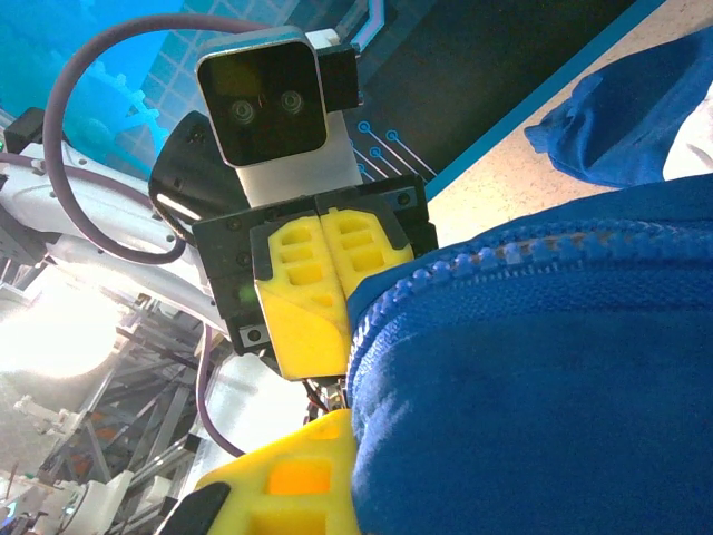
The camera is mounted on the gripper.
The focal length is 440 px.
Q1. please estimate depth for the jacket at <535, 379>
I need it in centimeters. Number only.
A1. 5.9

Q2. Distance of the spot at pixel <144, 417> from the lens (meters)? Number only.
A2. 3.496

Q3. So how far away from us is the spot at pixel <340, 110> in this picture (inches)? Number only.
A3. 7.0

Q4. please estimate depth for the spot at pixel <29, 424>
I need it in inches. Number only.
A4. 103.5

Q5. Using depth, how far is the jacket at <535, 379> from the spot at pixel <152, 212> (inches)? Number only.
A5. 13.1

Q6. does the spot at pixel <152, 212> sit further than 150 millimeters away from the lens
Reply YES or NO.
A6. YES.

